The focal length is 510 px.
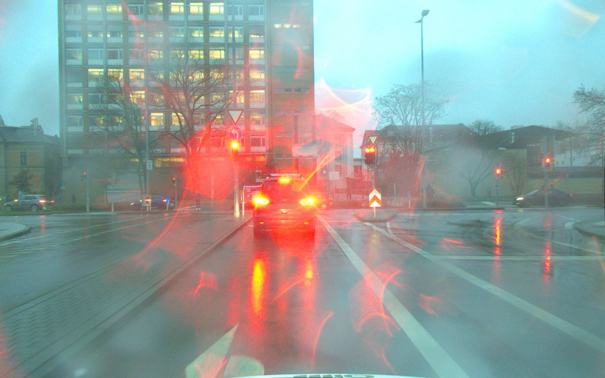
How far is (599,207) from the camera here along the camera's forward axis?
15.3 meters

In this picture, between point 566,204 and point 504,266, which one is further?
point 566,204

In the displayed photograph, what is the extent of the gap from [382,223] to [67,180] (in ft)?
181

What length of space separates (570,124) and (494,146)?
41.6 metres

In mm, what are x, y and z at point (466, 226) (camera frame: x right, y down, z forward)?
(6686, 1601, 21406)

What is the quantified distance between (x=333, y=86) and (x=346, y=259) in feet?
27.3

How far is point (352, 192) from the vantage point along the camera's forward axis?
22.3 m

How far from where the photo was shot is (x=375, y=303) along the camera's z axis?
25.2 meters

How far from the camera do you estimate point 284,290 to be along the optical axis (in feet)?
46.5

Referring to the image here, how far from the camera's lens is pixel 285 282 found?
14.4 metres

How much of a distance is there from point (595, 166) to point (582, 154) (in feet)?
1.55

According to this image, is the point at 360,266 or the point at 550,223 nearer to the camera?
the point at 550,223

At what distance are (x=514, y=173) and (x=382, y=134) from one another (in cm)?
4869

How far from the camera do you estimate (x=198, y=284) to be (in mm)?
7787

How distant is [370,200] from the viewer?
22.1m

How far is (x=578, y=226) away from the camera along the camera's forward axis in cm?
1549

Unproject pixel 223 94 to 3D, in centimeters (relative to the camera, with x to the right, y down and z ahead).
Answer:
(-365, -378, 2206)

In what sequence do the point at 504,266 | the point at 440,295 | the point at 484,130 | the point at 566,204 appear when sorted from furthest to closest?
1. the point at 484,130
2. the point at 440,295
3. the point at 566,204
4. the point at 504,266

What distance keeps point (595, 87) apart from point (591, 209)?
11.4 feet

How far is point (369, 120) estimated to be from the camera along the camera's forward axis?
82.8ft

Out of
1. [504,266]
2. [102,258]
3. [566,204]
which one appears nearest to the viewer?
[504,266]

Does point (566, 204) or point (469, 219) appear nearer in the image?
point (566, 204)

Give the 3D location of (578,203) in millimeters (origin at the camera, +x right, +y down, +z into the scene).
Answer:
(8239, 496, 15453)
